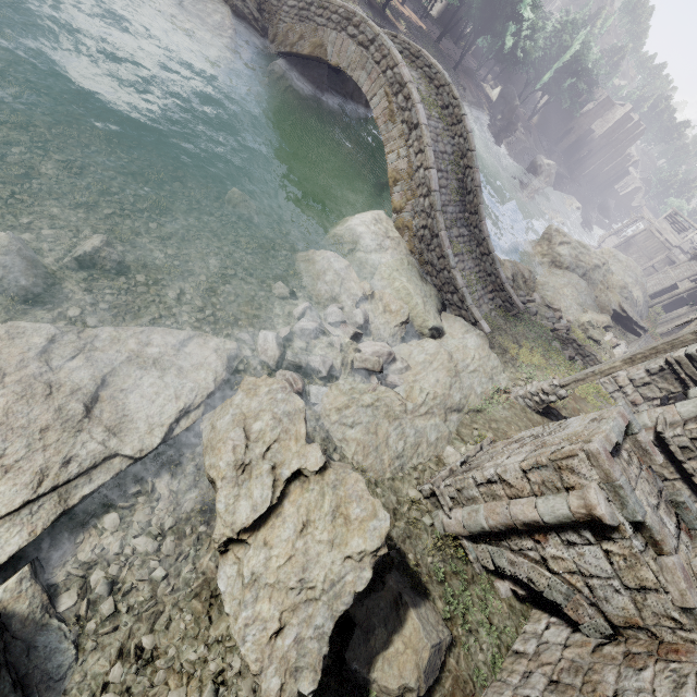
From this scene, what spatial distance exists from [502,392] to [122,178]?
1287cm

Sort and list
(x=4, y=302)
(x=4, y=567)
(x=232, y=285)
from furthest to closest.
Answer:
(x=232, y=285)
(x=4, y=302)
(x=4, y=567)

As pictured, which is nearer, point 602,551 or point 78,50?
point 602,551

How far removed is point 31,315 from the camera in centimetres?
634

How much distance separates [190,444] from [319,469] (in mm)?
2727

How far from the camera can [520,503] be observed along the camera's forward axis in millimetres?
5785

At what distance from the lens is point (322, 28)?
1348cm

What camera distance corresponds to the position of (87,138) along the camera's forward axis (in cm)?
954

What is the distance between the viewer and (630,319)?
2386 centimetres

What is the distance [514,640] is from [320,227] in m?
12.5

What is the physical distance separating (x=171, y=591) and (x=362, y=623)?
2755 millimetres

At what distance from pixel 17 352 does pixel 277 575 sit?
514 cm

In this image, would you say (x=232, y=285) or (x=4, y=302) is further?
(x=232, y=285)

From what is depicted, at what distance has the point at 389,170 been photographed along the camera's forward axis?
13281 mm

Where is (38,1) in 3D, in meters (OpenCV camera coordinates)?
(-9.58, -10.72, 10.77)

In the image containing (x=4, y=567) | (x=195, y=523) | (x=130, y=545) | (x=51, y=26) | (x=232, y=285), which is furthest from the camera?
(x=51, y=26)

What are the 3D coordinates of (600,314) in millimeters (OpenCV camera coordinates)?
(15147, -2061, 20938)

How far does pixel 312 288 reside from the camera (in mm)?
10648

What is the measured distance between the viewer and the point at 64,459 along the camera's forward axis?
483 centimetres

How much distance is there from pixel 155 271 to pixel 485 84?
55912mm

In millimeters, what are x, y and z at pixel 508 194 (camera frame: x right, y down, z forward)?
(16596, -16029, 36250)

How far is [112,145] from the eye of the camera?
9.91 m

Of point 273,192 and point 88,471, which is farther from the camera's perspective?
point 273,192
